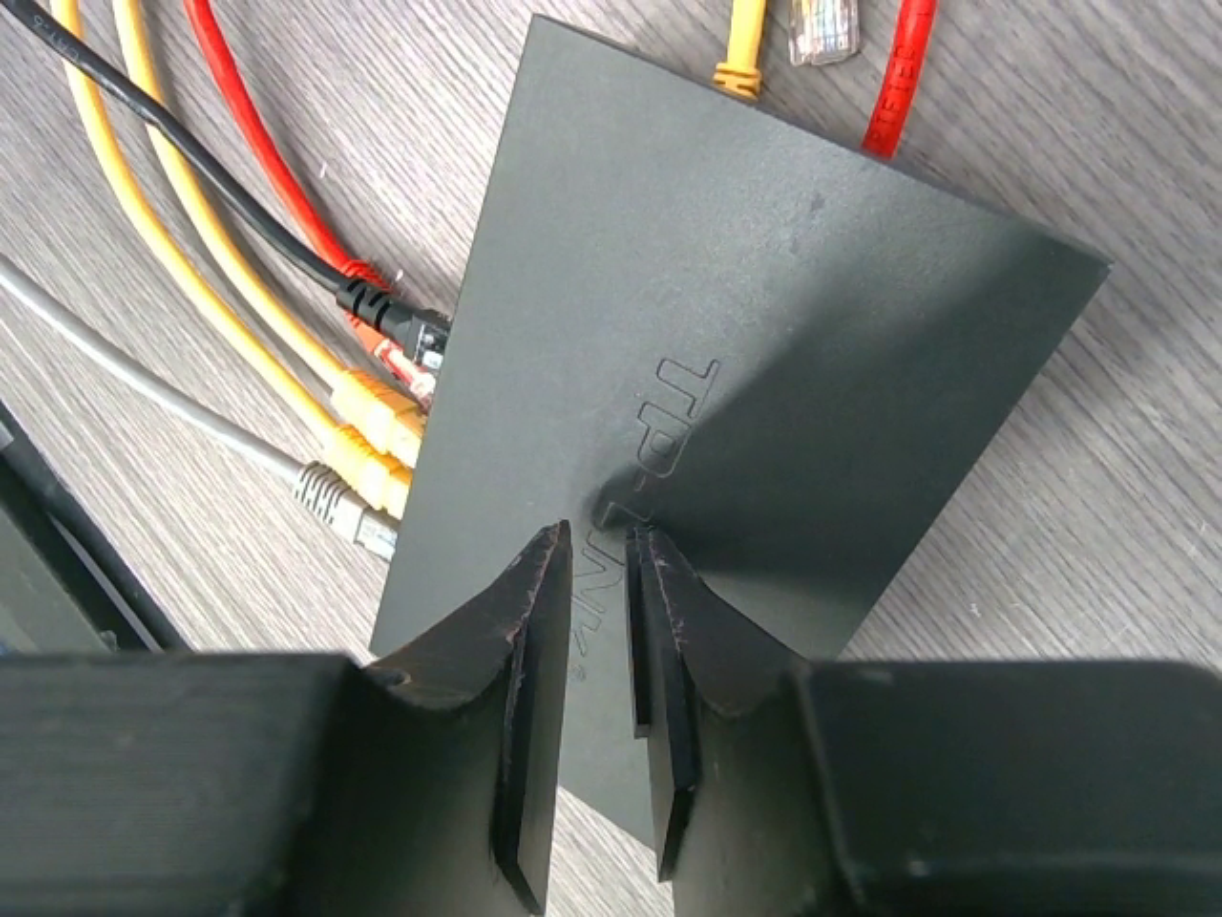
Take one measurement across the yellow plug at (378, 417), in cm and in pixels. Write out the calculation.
True span ≈ 1.4 cm
Endpoints: (365, 438), (394, 393)
Span in the image = √((394 − 365)² + (438 − 393)²) = 54 px
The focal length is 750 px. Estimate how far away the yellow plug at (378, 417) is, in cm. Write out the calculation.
Depth = focal length × true span ÷ span in the image = 750 × 1.4 ÷ 54 = 19.4 cm
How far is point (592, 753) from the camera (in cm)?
17.5
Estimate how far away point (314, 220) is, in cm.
19.5
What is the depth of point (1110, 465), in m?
0.143
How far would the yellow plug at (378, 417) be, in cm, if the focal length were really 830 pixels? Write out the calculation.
Depth = focal length × true span ÷ span in the image = 830 × 1.4 ÷ 54 = 21.5 cm
